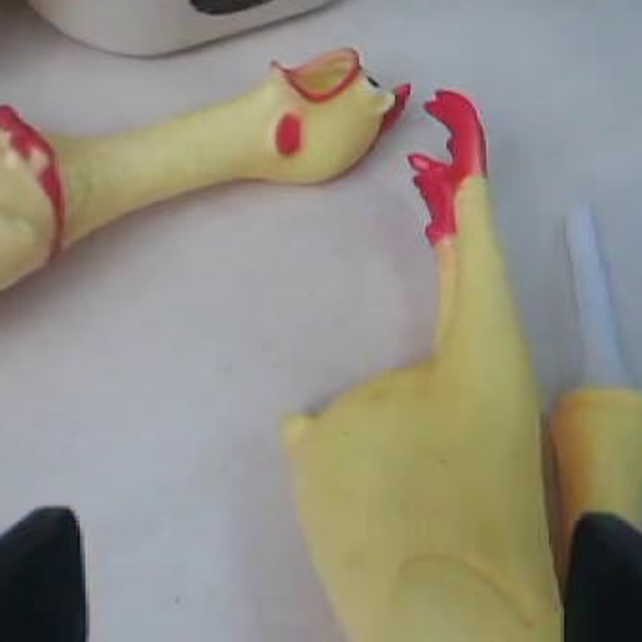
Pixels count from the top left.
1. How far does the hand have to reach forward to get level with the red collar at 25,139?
The red collar at 25,139 is 17.8 centimeters ahead.
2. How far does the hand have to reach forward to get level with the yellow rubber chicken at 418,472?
The yellow rubber chicken at 418,472 is 12.9 centimeters ahead.
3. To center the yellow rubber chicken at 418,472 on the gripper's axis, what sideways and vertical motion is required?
To center the yellow rubber chicken at 418,472 on the tool axis, the gripper moves 2.6 centimeters to the right and 5.8 centimeters down.
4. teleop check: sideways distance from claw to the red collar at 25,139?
Probably 8.9 centimeters to the left.
